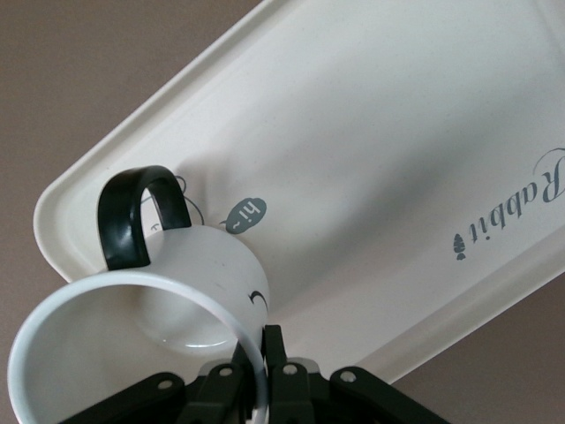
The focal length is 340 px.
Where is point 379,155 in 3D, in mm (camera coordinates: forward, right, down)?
(194, 53, -34)

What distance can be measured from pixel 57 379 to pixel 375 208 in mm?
172

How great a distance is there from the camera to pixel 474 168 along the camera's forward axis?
0.648 ft

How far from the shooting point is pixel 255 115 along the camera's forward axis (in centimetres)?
18.7

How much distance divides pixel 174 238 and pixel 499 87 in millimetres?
189

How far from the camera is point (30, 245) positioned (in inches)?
8.05

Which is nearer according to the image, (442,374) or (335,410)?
(335,410)

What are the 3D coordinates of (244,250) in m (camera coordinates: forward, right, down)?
(0.191, -0.023, 0.019)

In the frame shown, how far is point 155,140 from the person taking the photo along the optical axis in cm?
18.9

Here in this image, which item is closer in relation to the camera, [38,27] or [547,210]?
[38,27]

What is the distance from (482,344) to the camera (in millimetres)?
225

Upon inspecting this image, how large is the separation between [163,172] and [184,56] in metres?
0.076

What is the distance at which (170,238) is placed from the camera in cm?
15.1

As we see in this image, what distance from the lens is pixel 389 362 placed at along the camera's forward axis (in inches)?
8.82

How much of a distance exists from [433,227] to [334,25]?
5.01 inches

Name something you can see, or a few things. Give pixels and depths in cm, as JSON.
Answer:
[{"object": "black loop handle", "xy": [122, 221], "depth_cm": 11.4}]

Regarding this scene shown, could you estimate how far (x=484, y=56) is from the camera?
183 millimetres

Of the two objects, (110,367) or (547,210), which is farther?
(547,210)
